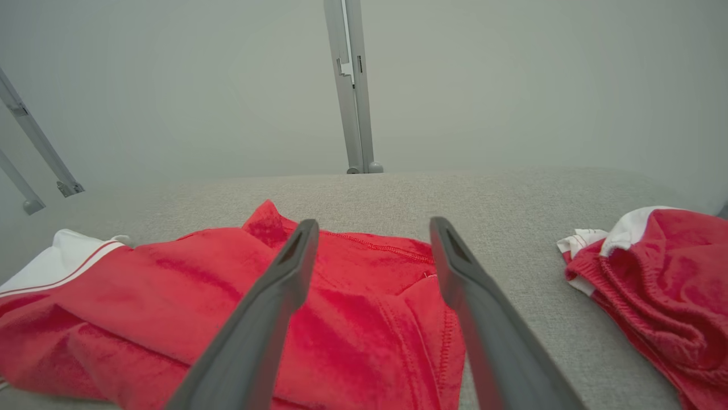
Input: Estimate the depth separation of the spot at pixel (123, 196) relative to the spot at pixel (327, 267). Use a full sentence.
Output: The distance from the camera to the spot at pixel (123, 196) exceeds that to the spot at pixel (327, 267) by 21.5 centimeters.
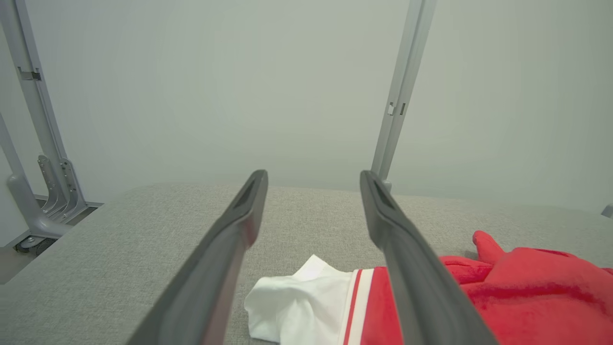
Input: Estimate the depth separation of the spot at pixel (434, 14) relative to the spot at pixel (350, 285). Use a full sentence.
Output: The distance from the camera to the spot at pixel (434, 14) exceeds that to the spot at pixel (350, 285) by 37.5 centimeters.
